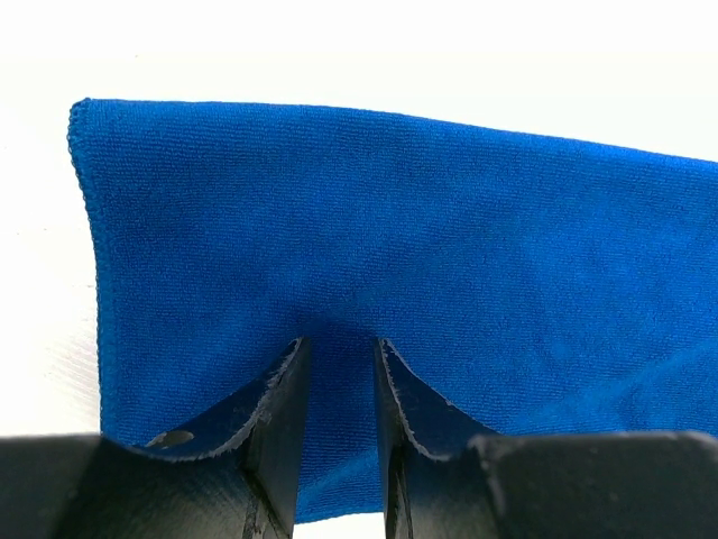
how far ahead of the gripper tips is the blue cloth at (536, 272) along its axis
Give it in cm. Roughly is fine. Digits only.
3
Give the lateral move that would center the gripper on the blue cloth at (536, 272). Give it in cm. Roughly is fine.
right: 7
